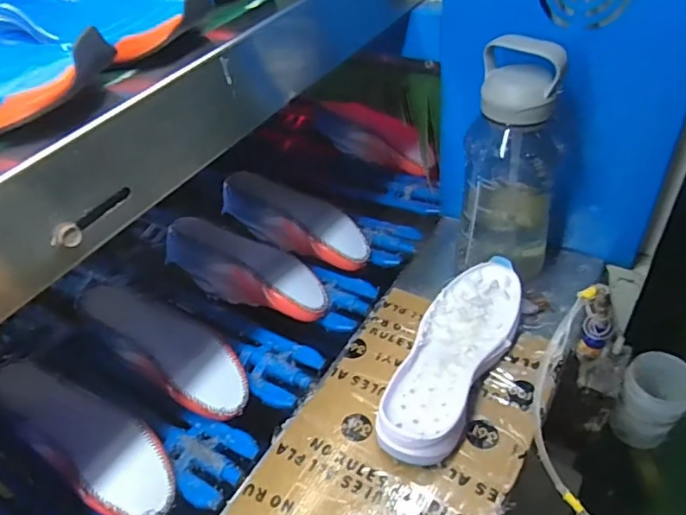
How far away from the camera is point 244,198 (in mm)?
869

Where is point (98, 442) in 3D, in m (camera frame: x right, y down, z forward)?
(-0.272, 0.207, 0.583)

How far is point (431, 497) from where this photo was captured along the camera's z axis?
1.706 ft

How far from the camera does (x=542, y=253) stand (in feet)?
2.408

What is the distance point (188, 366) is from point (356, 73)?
19.53 inches

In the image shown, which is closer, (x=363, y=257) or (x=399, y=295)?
(x=399, y=295)

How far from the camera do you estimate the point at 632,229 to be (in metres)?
0.704

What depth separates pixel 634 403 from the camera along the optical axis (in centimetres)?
67.2

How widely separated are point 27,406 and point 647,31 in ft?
2.574

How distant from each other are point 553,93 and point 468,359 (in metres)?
0.303

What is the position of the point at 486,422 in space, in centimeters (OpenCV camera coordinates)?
(15.6, 17.9, 57.4)

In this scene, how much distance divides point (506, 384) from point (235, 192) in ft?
1.700

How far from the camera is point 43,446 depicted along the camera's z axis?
22.90 inches

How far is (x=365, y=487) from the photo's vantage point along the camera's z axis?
534mm

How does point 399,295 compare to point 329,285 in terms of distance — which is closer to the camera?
point 399,295

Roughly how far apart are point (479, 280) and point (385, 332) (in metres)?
0.138

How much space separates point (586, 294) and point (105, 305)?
0.567 m

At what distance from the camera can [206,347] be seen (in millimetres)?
677

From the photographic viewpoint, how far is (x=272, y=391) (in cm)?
67.9

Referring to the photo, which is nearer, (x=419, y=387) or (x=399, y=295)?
(x=419, y=387)

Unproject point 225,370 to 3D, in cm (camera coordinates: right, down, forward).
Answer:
(-15.0, 14.4, 67.1)

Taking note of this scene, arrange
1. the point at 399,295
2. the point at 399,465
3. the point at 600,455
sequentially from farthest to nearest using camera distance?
the point at 600,455 → the point at 399,295 → the point at 399,465

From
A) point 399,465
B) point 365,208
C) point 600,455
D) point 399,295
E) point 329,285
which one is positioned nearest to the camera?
point 399,465
